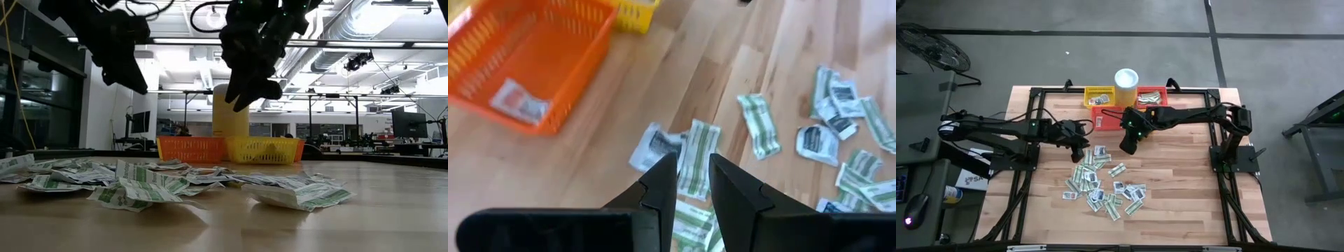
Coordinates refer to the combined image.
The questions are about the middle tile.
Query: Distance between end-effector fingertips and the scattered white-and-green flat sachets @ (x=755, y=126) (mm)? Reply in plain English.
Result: Distance from the fingertips to the scattered white-and-green flat sachets @ (x=755, y=126): 186mm.
